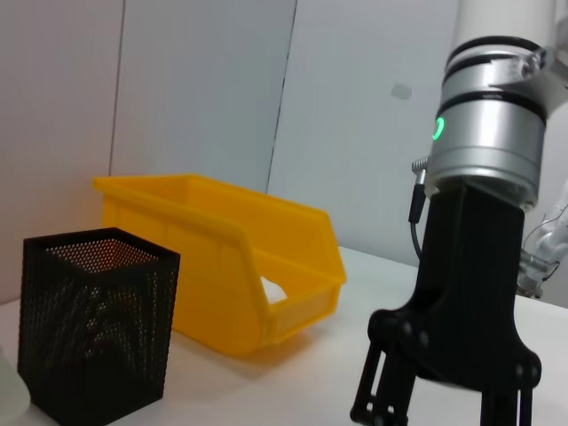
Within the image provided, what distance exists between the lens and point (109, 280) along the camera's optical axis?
1.063 ft

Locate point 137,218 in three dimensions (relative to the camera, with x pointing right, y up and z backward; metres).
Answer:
(-0.130, -0.003, -0.500)

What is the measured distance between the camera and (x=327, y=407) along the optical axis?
0.420 metres

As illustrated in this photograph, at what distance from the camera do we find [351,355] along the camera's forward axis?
0.516m

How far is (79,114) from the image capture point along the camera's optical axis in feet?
1.738

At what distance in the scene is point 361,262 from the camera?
0.839 metres

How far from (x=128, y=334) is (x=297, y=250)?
0.241 meters

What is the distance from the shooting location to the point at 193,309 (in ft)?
1.573

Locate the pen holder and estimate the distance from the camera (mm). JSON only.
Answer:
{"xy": [94, 327], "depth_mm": 326}

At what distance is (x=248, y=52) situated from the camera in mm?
795

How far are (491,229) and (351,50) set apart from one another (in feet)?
2.186

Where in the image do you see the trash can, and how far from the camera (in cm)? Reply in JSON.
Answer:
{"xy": [222, 248], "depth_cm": 44.7}

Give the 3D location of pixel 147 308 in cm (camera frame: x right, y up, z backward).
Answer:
(-8.6, -6.1, -35.6)

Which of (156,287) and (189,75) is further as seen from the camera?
(189,75)

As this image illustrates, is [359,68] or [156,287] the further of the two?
[359,68]

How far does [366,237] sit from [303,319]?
0.455 m

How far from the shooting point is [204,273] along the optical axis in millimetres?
464

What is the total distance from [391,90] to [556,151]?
184.1 cm

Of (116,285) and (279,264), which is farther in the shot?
(279,264)
